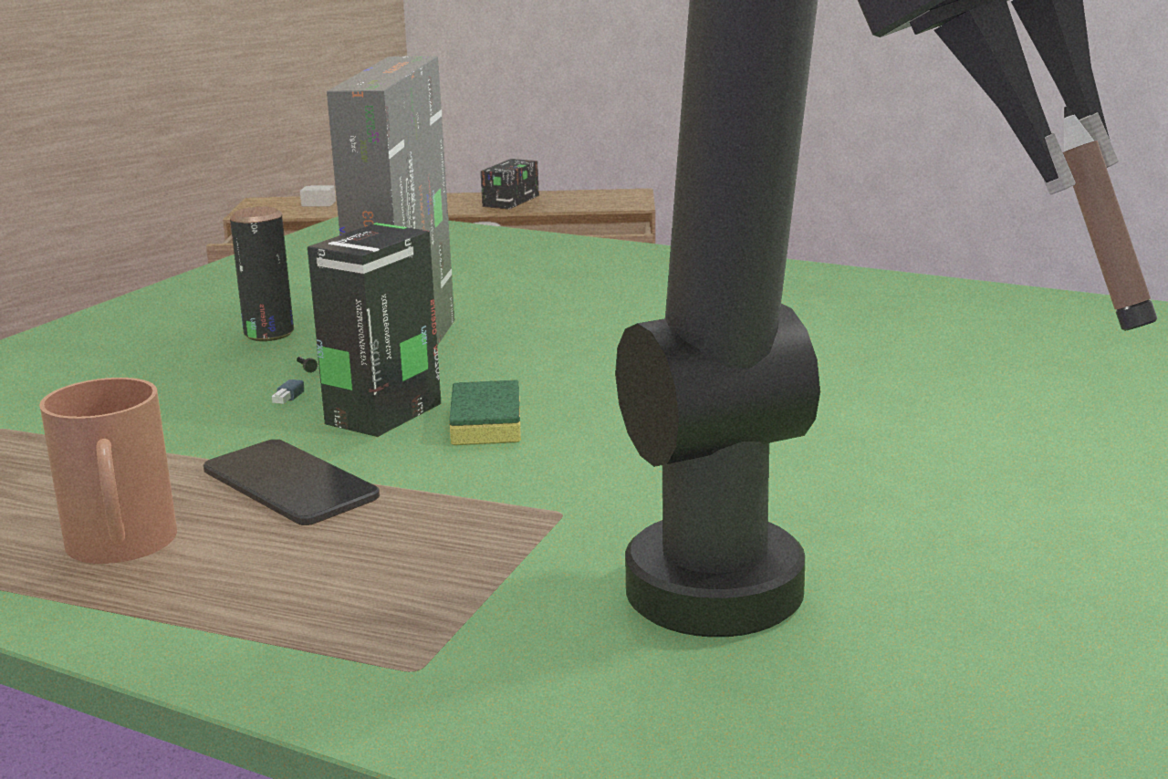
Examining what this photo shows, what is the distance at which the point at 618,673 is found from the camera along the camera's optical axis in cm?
89.1

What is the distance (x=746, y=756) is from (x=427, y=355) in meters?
0.59

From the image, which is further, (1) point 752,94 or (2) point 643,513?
(2) point 643,513

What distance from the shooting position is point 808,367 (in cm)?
89.9

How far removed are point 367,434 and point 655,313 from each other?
0.42 m

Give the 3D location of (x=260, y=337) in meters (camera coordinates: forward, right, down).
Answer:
(1.509, -0.339, -0.055)

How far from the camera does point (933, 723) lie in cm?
83.2

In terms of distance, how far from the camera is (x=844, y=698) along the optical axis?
0.86 meters

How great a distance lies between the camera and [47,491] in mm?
1172

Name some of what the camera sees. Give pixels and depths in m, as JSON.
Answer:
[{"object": "bolt", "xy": [307, 364], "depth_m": 1.414}]

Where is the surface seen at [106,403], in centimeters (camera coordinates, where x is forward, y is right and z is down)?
(108.7, -36.1, 1.1)

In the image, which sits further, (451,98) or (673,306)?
(451,98)

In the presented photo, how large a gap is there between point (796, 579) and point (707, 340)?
179mm

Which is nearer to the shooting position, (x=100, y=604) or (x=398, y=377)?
(x=100, y=604)

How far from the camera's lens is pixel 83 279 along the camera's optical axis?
4191 millimetres

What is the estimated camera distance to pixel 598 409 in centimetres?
130.7

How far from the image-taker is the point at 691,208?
0.84 metres

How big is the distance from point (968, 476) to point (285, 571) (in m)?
0.54
